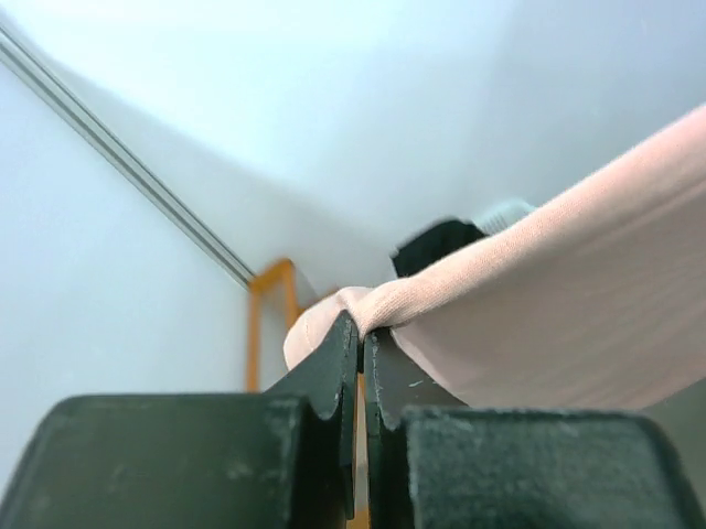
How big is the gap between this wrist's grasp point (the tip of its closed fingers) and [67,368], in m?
0.419

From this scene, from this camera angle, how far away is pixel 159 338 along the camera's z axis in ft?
1.899

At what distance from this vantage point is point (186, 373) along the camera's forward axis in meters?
0.586

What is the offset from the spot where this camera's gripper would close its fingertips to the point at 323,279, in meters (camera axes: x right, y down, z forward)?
(-0.078, 0.012, 0.805)

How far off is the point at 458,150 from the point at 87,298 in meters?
0.683

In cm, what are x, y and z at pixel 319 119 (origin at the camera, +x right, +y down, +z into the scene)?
(-7.2, -26.5, 78.1)

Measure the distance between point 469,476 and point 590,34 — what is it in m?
0.971

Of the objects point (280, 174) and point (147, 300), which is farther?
point (280, 174)

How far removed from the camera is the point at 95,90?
2.278 ft

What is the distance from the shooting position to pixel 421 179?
875 millimetres

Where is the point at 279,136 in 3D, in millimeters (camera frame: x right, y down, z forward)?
(-144, -235, 783)

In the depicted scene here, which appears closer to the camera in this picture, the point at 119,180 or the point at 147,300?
the point at 147,300

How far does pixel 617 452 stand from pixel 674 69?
109.5cm

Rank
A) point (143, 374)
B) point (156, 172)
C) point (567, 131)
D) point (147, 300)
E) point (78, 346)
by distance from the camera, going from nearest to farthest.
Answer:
1. point (78, 346)
2. point (143, 374)
3. point (147, 300)
4. point (156, 172)
5. point (567, 131)

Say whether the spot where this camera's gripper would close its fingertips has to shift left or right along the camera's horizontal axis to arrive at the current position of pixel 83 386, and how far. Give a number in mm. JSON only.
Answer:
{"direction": "left", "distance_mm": 283}

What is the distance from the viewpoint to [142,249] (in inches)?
26.18

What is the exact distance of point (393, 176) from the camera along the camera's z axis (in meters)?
0.861

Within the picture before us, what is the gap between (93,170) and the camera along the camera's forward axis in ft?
2.202

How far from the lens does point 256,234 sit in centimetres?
87.1

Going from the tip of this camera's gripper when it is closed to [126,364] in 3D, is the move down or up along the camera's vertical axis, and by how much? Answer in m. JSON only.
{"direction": "down", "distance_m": 0.097}

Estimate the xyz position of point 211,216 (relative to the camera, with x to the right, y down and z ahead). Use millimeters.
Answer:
(-287, -95, 836)

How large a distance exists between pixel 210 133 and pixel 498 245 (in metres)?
0.738

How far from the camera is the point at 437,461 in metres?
0.031

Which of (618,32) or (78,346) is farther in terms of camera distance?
(618,32)

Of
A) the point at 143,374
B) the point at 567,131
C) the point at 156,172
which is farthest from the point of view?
the point at 567,131

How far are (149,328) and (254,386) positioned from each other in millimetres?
177

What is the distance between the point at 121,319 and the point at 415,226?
0.593 metres
